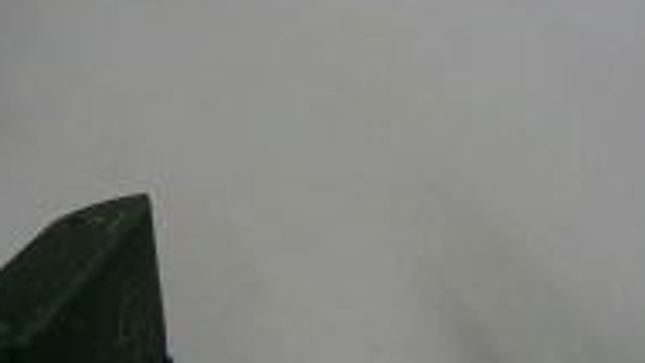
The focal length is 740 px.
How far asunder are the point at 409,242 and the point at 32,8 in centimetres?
17.2

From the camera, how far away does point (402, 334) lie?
176mm

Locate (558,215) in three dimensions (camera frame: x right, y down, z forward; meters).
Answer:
(0.059, 0.009, 0.181)

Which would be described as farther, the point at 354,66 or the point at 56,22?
the point at 56,22

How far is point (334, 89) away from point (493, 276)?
0.077 metres

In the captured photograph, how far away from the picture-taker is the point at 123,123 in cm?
23.7

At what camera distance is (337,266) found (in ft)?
0.625

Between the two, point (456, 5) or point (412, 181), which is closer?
point (412, 181)

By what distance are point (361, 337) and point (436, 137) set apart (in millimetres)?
60

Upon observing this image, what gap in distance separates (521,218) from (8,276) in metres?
0.132

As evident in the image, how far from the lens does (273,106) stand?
0.224m

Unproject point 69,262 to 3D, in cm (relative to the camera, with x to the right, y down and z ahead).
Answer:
(-2.8, 0.9, 8.4)

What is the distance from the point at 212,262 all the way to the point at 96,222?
107 mm

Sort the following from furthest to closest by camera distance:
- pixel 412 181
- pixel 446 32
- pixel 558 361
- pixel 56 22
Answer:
pixel 56 22 → pixel 446 32 → pixel 412 181 → pixel 558 361

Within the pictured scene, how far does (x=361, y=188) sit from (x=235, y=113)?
0.050 m

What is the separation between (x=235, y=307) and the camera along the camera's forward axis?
0.192 meters

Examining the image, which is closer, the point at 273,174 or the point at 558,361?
the point at 558,361

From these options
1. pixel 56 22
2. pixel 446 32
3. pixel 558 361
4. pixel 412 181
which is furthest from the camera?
pixel 56 22

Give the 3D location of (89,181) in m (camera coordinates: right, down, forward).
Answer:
(-0.069, 0.000, 0.228)

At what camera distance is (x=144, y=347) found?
9.6cm

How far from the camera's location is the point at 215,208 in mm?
210

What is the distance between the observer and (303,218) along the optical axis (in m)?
0.201

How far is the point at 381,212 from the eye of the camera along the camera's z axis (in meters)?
0.196
